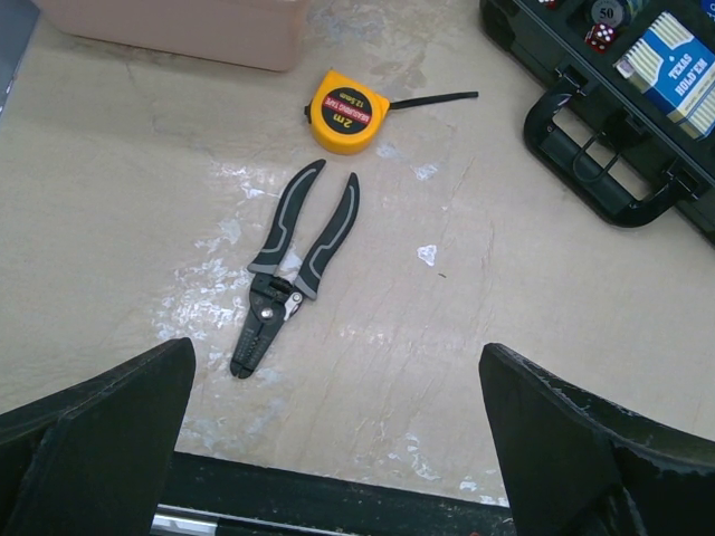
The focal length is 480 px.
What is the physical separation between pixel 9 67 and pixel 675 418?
0.60m

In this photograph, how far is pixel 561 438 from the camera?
0.295ft

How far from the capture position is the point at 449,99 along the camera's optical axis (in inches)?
16.34

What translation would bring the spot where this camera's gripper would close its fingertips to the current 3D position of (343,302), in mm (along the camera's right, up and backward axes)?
(-4, -1, -225)

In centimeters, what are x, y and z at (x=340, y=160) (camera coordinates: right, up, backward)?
(-1.4, 8.7, -39.3)

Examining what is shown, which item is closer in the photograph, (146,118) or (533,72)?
(146,118)

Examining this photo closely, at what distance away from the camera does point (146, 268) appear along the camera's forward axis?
0.36 m

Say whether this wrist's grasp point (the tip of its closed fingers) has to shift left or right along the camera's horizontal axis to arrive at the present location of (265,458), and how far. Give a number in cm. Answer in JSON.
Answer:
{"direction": "left", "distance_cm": 6.0}

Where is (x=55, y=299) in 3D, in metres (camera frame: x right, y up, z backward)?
(-0.217, -0.023, -0.344)

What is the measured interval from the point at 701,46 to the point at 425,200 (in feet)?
0.84

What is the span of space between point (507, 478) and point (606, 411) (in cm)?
4.2

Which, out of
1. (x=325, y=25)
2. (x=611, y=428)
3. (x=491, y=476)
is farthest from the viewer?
(x=325, y=25)

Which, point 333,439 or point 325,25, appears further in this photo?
point 325,25

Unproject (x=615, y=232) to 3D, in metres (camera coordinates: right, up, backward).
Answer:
(0.224, 0.031, -0.417)

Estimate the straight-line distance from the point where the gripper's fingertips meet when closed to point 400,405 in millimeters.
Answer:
234

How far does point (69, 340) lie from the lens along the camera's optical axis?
341mm

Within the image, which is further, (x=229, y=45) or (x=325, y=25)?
(x=325, y=25)

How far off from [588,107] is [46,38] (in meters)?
0.44

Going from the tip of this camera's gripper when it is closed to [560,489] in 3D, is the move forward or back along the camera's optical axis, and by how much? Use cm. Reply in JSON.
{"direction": "back", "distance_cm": 5.7}

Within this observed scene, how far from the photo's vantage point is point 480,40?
0.43 meters

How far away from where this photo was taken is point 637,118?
1.241 ft

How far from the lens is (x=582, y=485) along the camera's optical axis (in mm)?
82

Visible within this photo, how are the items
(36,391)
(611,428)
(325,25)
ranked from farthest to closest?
(325,25)
(36,391)
(611,428)

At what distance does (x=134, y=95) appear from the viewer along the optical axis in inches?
14.89

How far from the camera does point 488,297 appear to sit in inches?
15.37

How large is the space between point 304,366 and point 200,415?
8.1 cm

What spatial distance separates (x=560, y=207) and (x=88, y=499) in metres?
0.41
